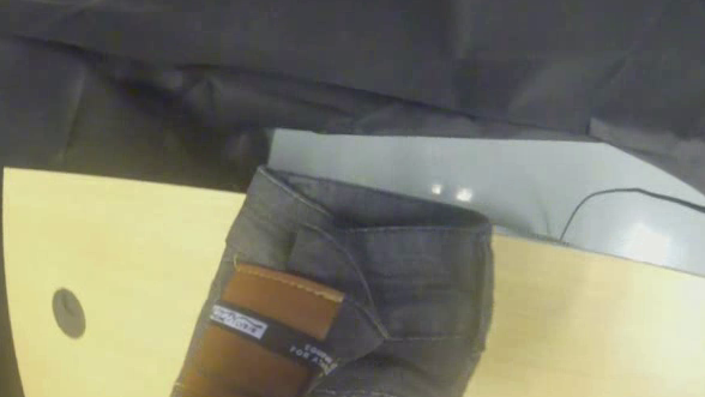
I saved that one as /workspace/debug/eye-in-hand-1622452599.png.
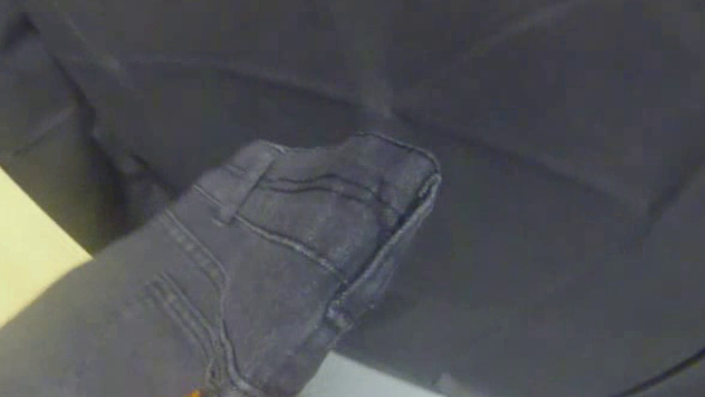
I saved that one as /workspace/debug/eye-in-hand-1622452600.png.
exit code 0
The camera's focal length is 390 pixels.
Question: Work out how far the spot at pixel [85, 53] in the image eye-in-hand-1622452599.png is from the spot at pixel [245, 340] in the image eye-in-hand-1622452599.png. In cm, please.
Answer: 59.2

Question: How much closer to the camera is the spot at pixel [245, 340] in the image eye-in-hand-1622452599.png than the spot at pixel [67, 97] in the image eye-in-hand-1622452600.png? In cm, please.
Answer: 39.6

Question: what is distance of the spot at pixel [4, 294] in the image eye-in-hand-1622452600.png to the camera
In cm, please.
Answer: 23.2

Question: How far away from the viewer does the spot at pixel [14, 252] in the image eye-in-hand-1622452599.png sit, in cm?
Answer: 31.6

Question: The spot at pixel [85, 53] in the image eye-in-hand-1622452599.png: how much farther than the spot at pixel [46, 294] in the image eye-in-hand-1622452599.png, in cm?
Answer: 14.4

